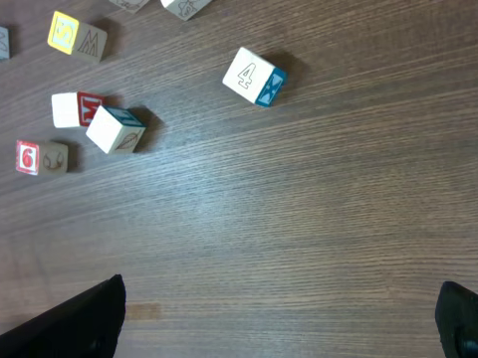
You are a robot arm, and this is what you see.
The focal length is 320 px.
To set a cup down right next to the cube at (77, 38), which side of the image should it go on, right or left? Left.
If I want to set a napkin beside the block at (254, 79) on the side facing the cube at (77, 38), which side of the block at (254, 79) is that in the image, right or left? Left.
